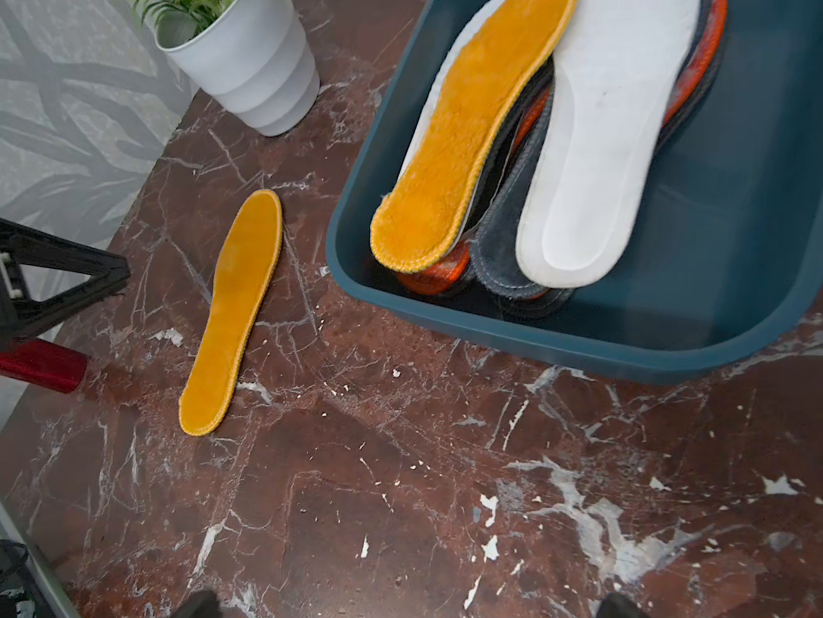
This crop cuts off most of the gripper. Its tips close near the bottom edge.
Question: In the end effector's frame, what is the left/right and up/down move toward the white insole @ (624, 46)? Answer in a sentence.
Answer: It needs 13.0 cm to the right and 13.6 cm up.

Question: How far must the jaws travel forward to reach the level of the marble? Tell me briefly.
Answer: Still 14.8 cm.

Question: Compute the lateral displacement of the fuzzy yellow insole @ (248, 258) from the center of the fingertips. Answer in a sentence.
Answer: It's 15.4 cm to the left.

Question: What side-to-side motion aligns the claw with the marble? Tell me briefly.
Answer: Should be 1.4 cm to the right.

